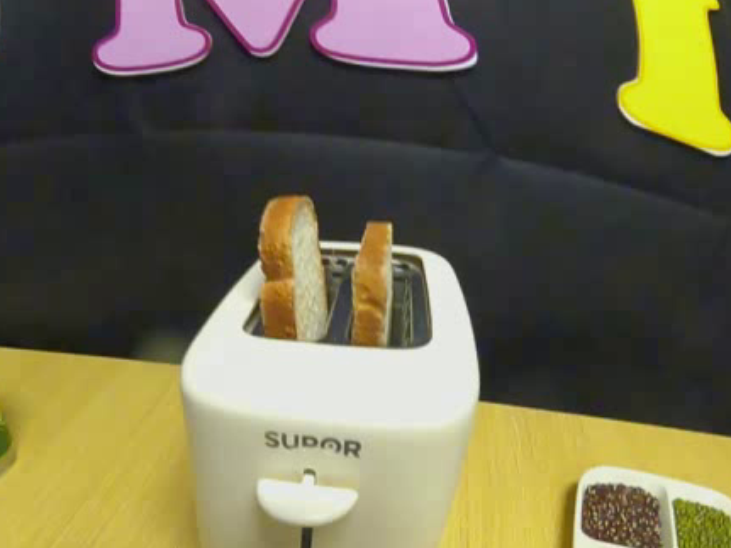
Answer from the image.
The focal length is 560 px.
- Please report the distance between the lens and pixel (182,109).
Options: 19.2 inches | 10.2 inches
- 19.2 inches
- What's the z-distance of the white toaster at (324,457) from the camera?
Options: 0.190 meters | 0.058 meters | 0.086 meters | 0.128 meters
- 0.190 meters
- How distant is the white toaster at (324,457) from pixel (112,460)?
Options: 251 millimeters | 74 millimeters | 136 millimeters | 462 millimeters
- 251 millimeters
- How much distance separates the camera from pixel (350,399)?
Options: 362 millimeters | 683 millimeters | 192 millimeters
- 192 millimeters
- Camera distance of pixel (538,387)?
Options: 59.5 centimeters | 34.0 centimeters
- 59.5 centimeters
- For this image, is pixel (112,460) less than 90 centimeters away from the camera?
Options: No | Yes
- Yes
